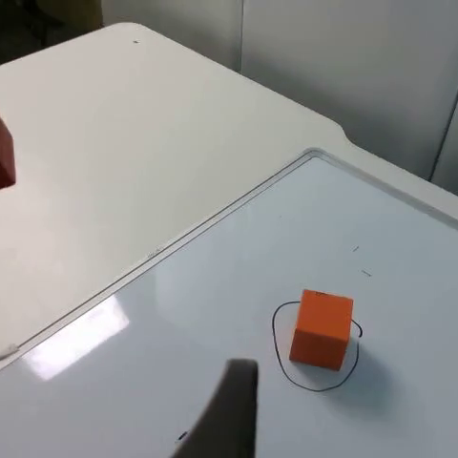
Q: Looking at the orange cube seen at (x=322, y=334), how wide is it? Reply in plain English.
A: Probably around 4.8 centimetres.
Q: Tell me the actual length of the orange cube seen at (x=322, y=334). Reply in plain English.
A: 6.8 centimetres end to end.
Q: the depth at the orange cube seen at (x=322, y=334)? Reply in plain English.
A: 51.6 centimetres, roughly.
